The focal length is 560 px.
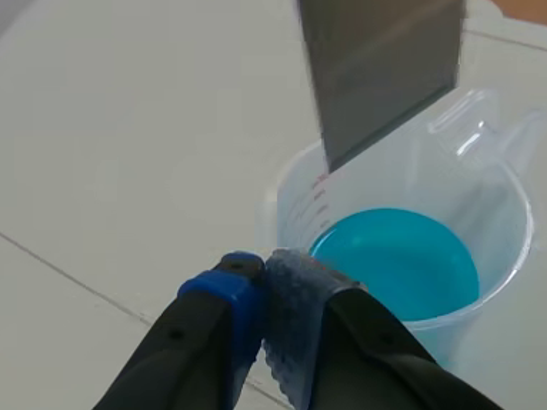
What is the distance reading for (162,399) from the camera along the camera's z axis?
66mm

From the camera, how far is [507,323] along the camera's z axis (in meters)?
0.269

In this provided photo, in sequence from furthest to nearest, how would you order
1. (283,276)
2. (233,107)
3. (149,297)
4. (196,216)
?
(233,107)
(196,216)
(149,297)
(283,276)

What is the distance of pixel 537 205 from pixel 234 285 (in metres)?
0.244

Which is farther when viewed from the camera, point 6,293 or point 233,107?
point 233,107

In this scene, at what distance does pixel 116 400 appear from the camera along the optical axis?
65mm

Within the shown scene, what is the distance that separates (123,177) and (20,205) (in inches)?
2.80

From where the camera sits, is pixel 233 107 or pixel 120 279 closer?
pixel 120 279

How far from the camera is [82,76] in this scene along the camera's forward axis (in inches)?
15.94

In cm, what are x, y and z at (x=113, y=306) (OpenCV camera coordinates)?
(-8.9, 5.6, 30.2)

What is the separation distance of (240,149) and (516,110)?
0.511 ft

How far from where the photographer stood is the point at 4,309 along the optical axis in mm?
311

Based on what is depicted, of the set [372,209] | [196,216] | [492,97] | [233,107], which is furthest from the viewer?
[233,107]

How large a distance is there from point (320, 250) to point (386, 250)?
32 mm

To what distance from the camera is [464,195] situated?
0.252m

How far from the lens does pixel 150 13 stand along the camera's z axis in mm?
428

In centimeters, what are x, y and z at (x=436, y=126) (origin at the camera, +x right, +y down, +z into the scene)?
(6.5, -3.1, 23.9)

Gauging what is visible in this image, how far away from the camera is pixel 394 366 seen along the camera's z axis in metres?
0.074

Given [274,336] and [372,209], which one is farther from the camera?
[372,209]

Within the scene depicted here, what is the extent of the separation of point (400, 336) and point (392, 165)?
0.179 metres

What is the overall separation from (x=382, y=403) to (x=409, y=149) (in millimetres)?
185

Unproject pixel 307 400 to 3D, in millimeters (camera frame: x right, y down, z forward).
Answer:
(6, 36, 100)

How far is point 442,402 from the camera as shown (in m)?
0.067
